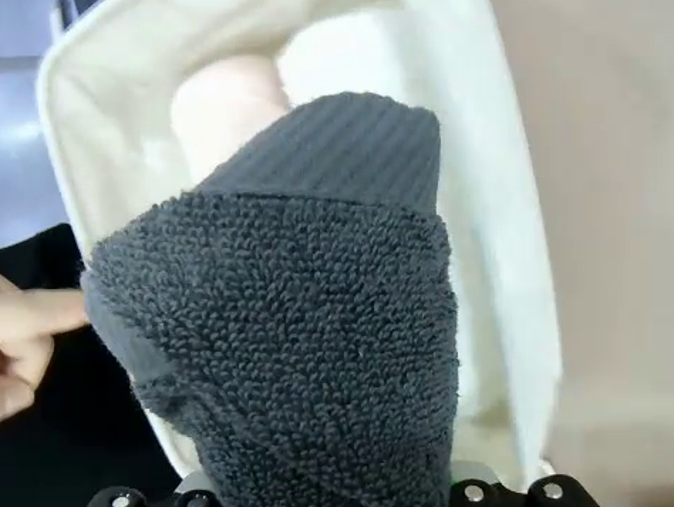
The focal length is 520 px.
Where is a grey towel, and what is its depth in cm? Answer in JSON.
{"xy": [292, 369], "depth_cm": 9.0}
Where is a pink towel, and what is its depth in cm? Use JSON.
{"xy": [228, 91], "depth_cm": 26.2}
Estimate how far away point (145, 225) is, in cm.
9.4
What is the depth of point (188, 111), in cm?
26.6
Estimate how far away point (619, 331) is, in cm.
26.6
